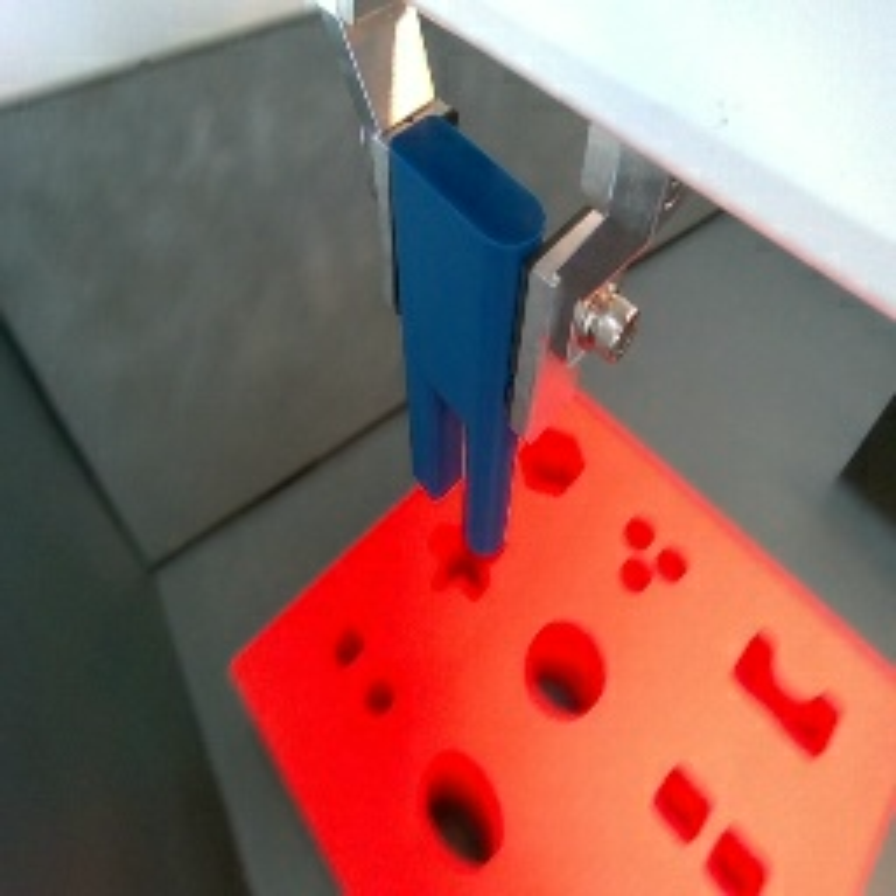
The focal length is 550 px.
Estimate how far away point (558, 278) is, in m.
0.105
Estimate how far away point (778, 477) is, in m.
0.376
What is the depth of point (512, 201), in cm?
11.6
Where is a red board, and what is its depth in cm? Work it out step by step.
Position in the image: (631, 698)
Edges: (250, 647), (866, 647)
Span in the image = 866 - 250 = 616 px
Actual span ≈ 29.7 cm
Distance = focal length · actual span / span in the image = 550 · 29.7 / 616 = 26.5 cm
